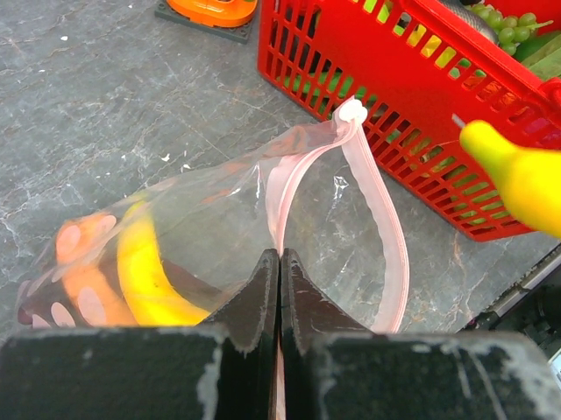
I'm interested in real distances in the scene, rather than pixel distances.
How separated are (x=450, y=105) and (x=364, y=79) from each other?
3.65 inches

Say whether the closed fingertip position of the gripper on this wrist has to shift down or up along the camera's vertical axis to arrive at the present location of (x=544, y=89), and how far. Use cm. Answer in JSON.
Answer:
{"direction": "up", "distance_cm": 10.8}

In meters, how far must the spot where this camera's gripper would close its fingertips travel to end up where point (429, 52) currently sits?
0.282

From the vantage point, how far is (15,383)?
31 mm

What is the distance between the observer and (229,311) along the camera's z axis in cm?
8.9

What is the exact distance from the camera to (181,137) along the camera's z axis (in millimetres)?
454

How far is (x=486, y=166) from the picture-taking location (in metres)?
0.168

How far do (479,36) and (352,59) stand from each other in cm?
12.7

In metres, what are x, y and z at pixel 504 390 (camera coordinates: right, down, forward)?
(0.018, 0.015, 0.030)

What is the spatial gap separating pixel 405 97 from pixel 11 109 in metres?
0.423

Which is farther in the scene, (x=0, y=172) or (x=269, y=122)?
(x=269, y=122)

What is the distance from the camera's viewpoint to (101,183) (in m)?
0.412

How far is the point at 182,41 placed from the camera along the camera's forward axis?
50.5 cm

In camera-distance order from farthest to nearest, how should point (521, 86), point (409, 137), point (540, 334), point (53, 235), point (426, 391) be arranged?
point (540, 334) > point (409, 137) > point (53, 235) > point (521, 86) > point (426, 391)

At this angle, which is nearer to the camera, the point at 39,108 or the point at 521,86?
the point at 521,86

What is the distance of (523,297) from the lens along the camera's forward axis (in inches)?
19.12

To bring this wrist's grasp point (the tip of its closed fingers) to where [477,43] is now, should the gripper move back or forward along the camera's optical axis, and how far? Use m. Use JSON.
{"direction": "forward", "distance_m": 0.132}

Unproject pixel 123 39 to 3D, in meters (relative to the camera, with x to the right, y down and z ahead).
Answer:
(-0.201, -0.218, 0.484)

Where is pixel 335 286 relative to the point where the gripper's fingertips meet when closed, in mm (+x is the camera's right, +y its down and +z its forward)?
(63, 69, 284)

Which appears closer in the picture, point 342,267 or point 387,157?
point 342,267

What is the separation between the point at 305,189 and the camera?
0.467 m

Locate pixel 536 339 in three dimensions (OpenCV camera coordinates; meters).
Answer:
(0.315, 0.159, 0.456)

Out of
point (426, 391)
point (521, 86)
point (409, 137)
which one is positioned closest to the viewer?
point (426, 391)

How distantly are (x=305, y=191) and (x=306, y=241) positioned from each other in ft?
0.208

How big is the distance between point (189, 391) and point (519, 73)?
33.4 cm

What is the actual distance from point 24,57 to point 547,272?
28.30 inches

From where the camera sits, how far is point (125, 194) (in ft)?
1.357
